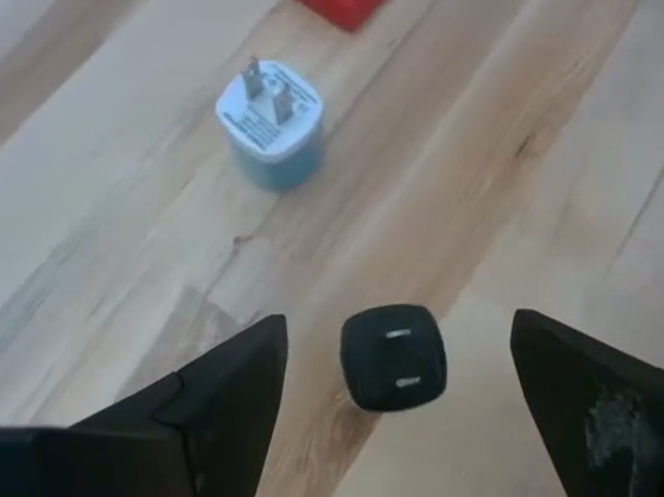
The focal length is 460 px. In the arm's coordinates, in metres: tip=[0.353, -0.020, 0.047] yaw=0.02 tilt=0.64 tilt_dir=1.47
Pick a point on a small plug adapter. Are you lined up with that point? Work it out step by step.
Small plug adapter: at (391, 359)
Where the gripper would land if lowered vertically: (393, 337)
Gap right in the image ≈ -0.001 m
Gap up in the image ≈ -0.006 m
Image right, in the arm's axes = (cos(yaw), sin(yaw)) = (cos(0.02), sin(0.02)) = (1.000, 0.020)
Image up, in the arm's axes = (-sin(yaw), cos(yaw)) = (-0.020, 1.000)
Move = gap right · image right + gap up · image up = -0.001 · (1.000, 0.020) + (-0.006) · (-0.020, 1.000) = (-0.001, -0.006) m
Target = tip + move = (0.353, -0.020) + (-0.001, -0.006) = (0.352, -0.026) m
Distance to move = √((-0.001)² + (-0.006)²) = 0.006 m
Lined up (within 0.02 m)? 0.006 < 0.02, so yes
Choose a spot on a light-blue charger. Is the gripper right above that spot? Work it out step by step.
Light-blue charger: at (272, 122)
Where the gripper would land if lowered vertically: (393, 337)
Gap right in the image ≈ -0.038 m
Gap up in the image ≈ 0.067 m
Image right, in the arm's axes = (cos(yaw), sin(yaw)) = (cos(0.02), sin(0.02)) = (1.000, 0.020)
Image up, in the arm's axes = (-sin(yaw), cos(yaw)) = (-0.020, 1.000)
Move = gap right · image right + gap up · image up = -0.038 · (1.000, 0.020) + 0.067 · (-0.020, 1.000) = (-0.039, 0.066) m
Target = tip + move = (0.353, -0.020) + (-0.039, 0.066) = (0.314, 0.046) m
Distance to move = √((-0.039)² + 0.066²) = 0.077 m
Lined up (within 0.02 m)? 0.077 ≥ 0.02, so no
